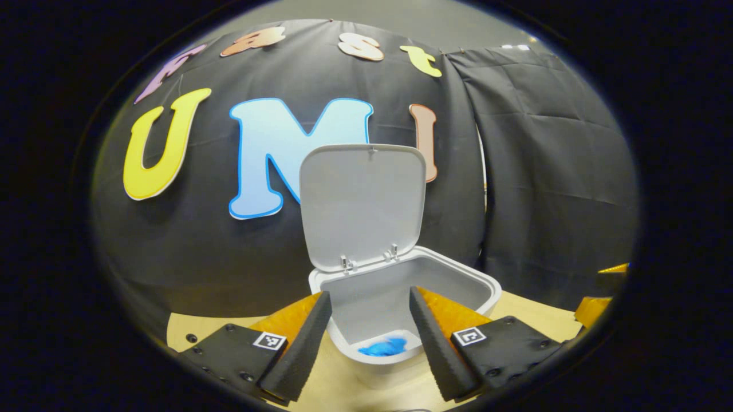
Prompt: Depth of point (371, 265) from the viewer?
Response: Roughly 0.309 m.

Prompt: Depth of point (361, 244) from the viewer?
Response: Roughly 0.297 m.

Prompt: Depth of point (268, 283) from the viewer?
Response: Roughly 0.401 m.

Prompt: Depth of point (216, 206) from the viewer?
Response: Roughly 0.304 m.

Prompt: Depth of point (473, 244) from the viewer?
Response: Roughly 0.755 m.

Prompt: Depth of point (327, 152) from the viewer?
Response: Roughly 0.230 m.

